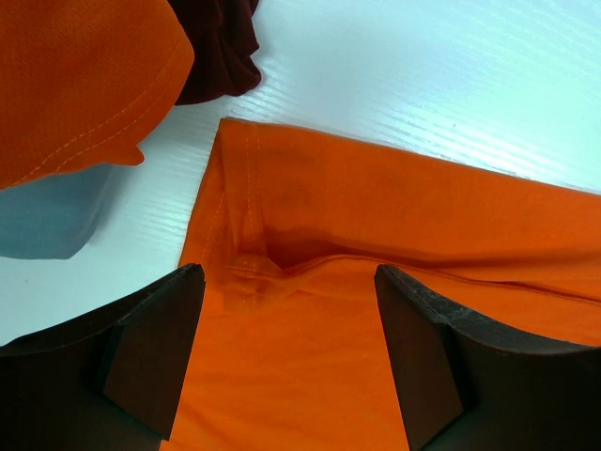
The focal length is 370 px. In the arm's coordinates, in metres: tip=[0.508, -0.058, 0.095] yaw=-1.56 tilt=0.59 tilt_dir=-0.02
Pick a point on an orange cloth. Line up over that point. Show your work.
Orange cloth: at (299, 213)
Spot straight below the gripper: (290, 220)
Gap right in the image ≈ 0.005 m
Gap up in the image ≈ 0.004 m
Image right, in the arm's axes = (cos(yaw), sin(yaw)) = (cos(-1.56), sin(-1.56)) = (0.011, -1.000)
Image up, in the arm's axes = (-sin(yaw), cos(yaw)) = (1.000, 0.011)
Move = gap right × image right + gap up × image up = 0.005 × (0.011, -1.000) + 0.004 × (1.000, 0.011) = (0.004, -0.005) m
New position = tip + move = (0.508, -0.058) + (0.004, -0.005) = (0.512, -0.063) m
Length of the move = √(0.004² + (-0.005)²) = 0.006 m
Already lined up (within 0.02 m)? 0.006 < 0.02, so yes
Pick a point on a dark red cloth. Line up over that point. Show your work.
Dark red cloth: at (218, 25)
Spot straight below the gripper: (290, 220)
Gap right in the image ≈ -0.028 m
Gap up in the image ≈ 0.095 m
Image right, in the arm's axes = (cos(yaw), sin(yaw)) = (cos(-1.56), sin(-1.56)) = (0.011, -1.000)
Image up, in the arm's axes = (-sin(yaw), cos(yaw)) = (1.000, 0.011)
Move = gap right × image right + gap up × image up = -0.028 × (0.011, -1.000) + 0.095 × (1.000, 0.011) = (0.095, 0.029) m
New position = tip + move = (0.508, -0.058) + (0.095, 0.029) = (0.603, -0.029) m
Length of the move = √(0.095² + 0.029²) = 0.099 m
Already lined up (within 0.02 m)? 0.099 ≥ 0.02, so no
